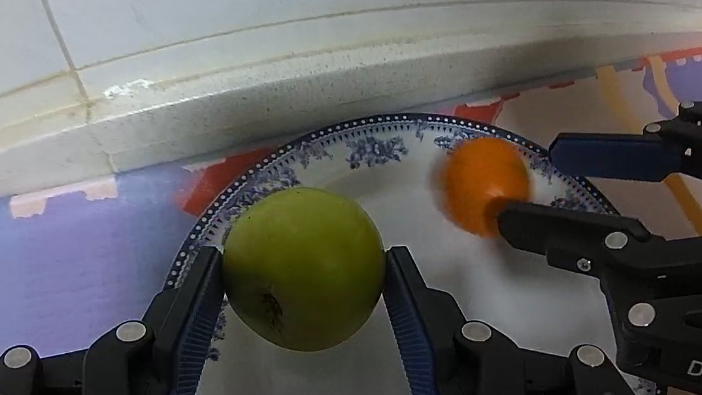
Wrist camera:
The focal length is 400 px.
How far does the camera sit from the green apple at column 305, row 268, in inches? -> 3.7
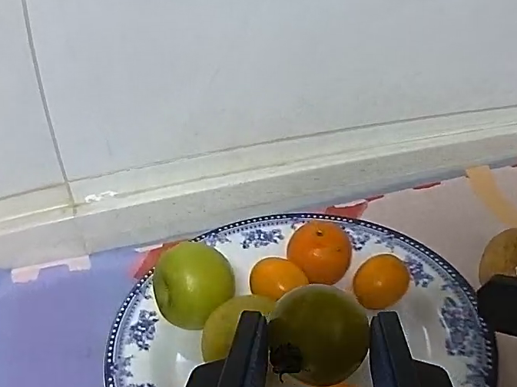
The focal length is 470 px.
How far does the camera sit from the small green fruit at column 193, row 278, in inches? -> 9.7
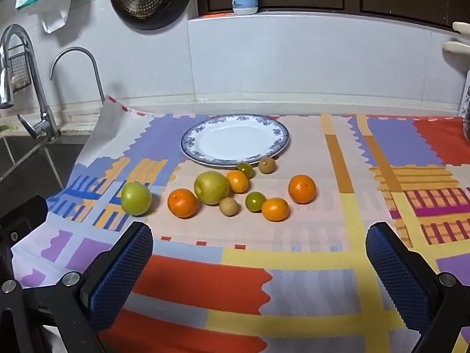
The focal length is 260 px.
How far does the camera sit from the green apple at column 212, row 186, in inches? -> 13.8
